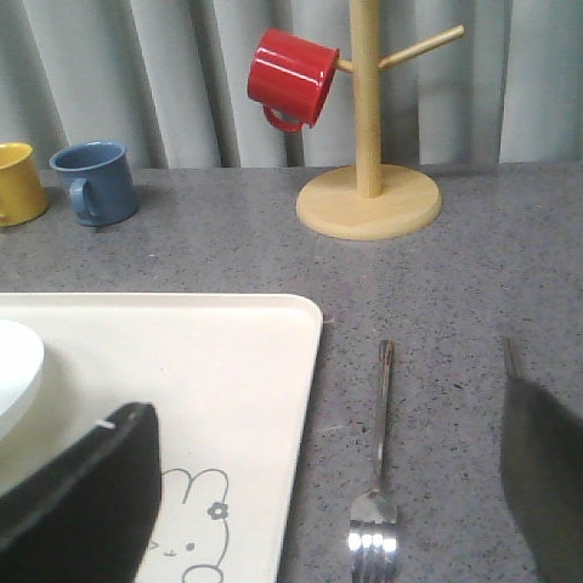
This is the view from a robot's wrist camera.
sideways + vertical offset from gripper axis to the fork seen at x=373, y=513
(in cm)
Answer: It's 2.3 cm right and 16.3 cm down in the gripper's frame.
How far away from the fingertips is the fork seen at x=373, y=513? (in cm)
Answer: My estimate: 23.1 cm.
